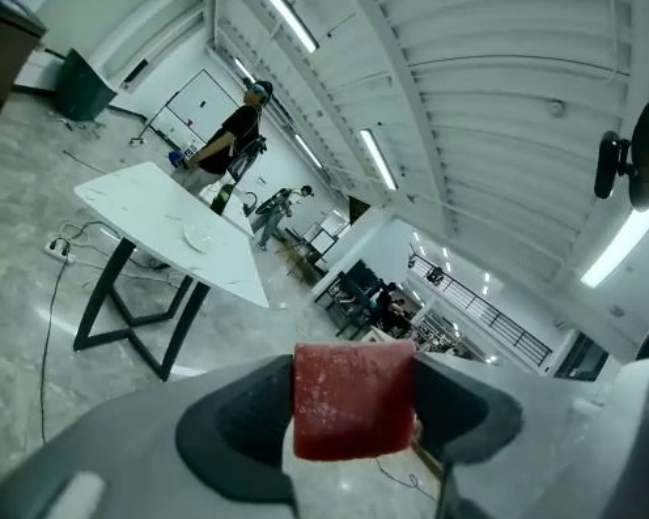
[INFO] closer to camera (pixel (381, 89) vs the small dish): small dish
